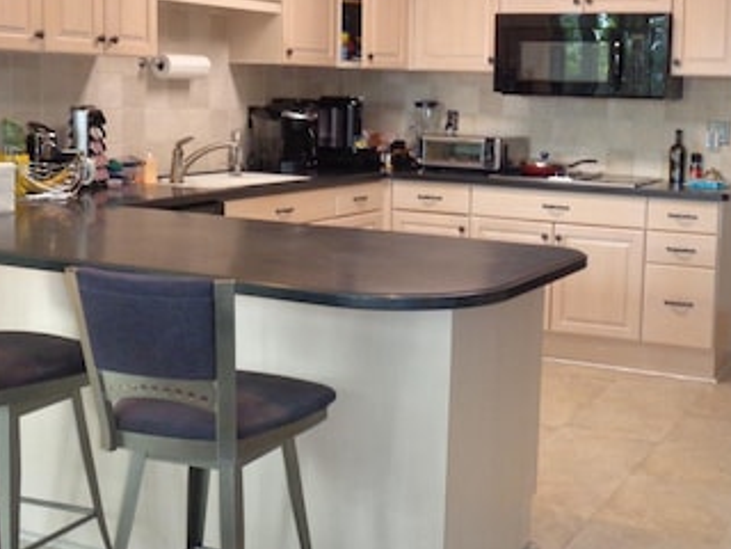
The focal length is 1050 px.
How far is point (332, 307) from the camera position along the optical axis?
8.17ft

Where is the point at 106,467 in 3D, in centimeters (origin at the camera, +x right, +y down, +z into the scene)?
(-72, 54, 312)

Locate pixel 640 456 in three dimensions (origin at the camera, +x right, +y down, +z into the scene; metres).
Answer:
(1.03, 0.68, 3.89)

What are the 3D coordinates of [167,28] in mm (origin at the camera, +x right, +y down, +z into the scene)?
(-908, -1143, 4980)

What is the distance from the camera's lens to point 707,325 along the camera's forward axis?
4.82m

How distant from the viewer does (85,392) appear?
320 cm

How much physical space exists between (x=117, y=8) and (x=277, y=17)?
1.09 meters

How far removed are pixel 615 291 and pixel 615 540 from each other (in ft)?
6.76

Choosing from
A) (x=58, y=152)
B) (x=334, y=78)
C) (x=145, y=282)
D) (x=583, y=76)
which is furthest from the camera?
(x=334, y=78)

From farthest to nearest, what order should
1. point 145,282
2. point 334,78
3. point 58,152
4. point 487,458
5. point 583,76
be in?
1. point 334,78
2. point 583,76
3. point 58,152
4. point 487,458
5. point 145,282

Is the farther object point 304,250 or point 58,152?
point 58,152

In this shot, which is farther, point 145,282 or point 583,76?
point 583,76

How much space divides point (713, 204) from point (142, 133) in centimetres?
264

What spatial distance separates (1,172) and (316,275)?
1.60 meters

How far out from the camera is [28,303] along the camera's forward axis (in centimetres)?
316

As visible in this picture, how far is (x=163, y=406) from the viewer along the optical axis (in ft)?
7.42

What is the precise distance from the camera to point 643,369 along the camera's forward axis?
5086 mm

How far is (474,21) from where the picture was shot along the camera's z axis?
5553mm

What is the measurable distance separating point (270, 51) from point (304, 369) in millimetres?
2782

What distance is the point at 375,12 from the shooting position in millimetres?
5521

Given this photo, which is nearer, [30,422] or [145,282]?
[145,282]

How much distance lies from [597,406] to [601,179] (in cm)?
135

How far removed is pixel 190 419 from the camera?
221 centimetres
